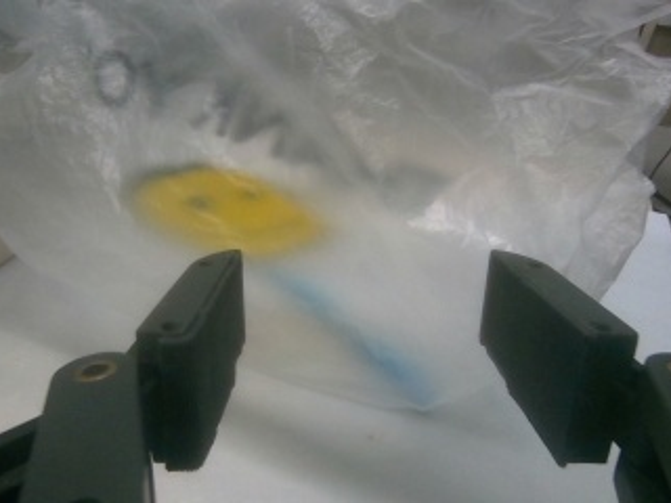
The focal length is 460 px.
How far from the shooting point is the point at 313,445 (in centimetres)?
22.2

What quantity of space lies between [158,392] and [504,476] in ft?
0.640

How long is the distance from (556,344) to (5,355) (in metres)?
0.303

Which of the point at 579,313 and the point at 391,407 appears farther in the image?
the point at 391,407

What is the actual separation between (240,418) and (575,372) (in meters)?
0.196

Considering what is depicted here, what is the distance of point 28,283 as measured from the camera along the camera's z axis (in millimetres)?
313

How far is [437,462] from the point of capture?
8.47 inches

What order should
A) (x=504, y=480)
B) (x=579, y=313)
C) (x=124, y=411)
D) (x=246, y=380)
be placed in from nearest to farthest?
(x=124, y=411)
(x=579, y=313)
(x=504, y=480)
(x=246, y=380)

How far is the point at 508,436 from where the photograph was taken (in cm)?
22.5

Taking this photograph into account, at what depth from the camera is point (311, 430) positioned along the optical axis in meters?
0.228

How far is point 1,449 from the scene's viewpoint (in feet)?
0.186

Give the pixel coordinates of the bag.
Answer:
[353,135]

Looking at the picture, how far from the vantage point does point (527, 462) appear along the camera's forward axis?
0.706 ft

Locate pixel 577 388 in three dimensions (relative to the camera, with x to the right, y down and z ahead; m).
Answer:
(0.038, 0.021, 0.072)

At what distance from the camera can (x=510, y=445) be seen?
8.70 inches

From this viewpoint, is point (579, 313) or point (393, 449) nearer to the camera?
point (579, 313)

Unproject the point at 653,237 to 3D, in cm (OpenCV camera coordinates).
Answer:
(24.6, -1.1, 35.6)

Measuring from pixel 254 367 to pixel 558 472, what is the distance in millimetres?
157
